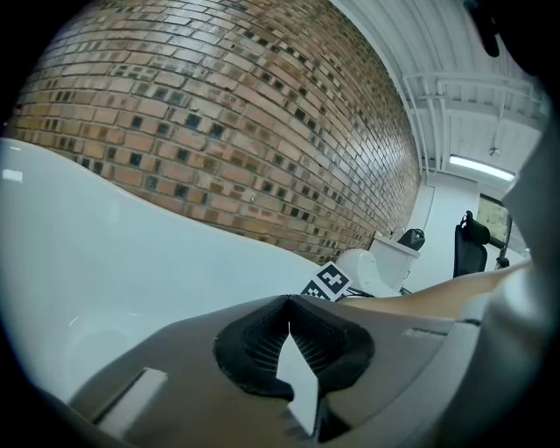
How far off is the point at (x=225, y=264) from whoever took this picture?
Roughly 0.466m from the viewpoint.
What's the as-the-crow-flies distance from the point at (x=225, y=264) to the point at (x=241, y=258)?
Straight line: 0.068m.
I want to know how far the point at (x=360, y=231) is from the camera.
1.047m.
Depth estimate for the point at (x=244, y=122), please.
0.395m or so.
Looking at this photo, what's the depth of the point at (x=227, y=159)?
About 0.420m from the camera.
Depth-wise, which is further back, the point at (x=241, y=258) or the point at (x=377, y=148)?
That would be the point at (x=377, y=148).
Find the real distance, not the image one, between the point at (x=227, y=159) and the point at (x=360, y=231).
My estimate is 1.116m.
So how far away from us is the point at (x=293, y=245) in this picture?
0.710m.
